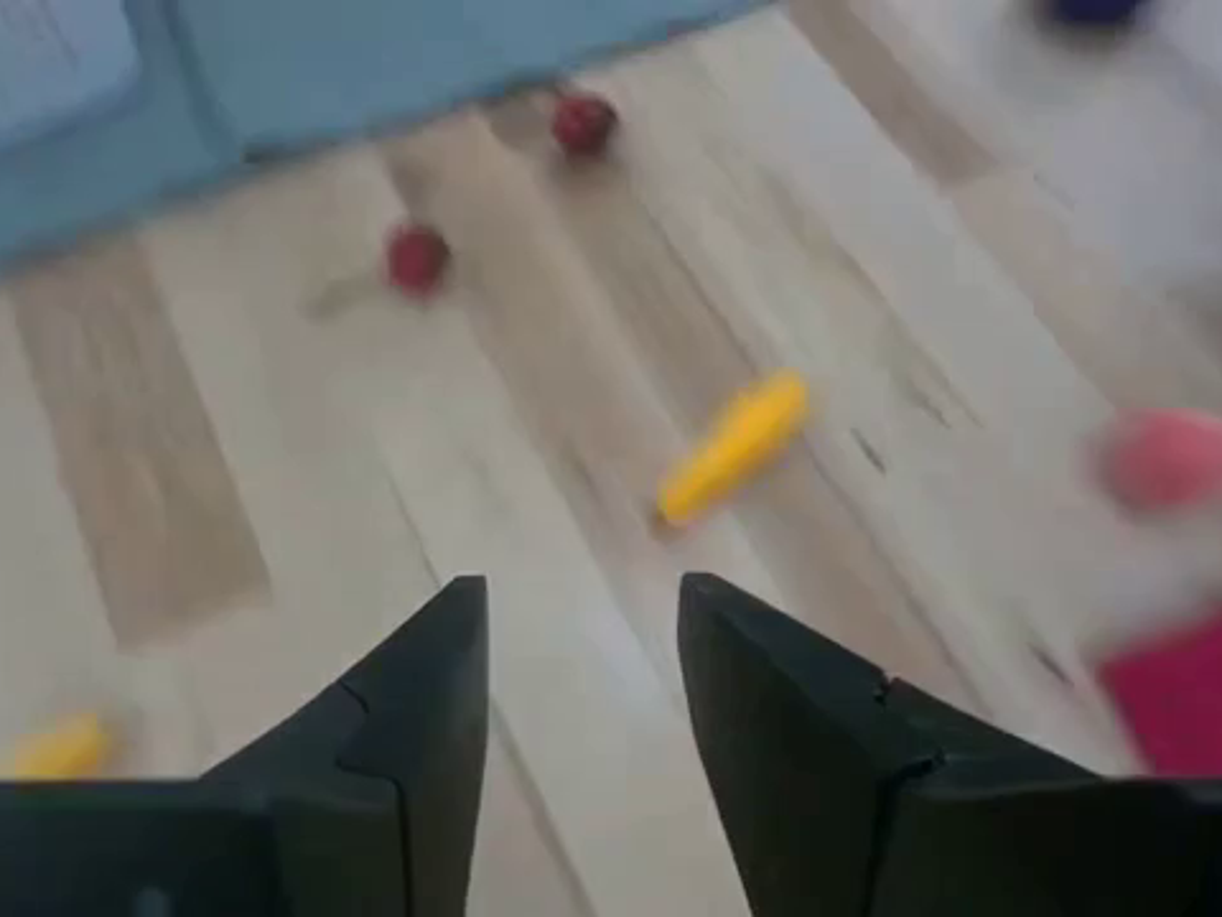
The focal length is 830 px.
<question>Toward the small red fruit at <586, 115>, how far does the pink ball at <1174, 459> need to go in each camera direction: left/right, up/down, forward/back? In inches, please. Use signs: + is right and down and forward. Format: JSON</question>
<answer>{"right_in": -6.5, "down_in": -4.8, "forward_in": 2.1}</answer>
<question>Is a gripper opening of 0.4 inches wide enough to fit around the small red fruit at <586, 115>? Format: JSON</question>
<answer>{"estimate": false}</answer>
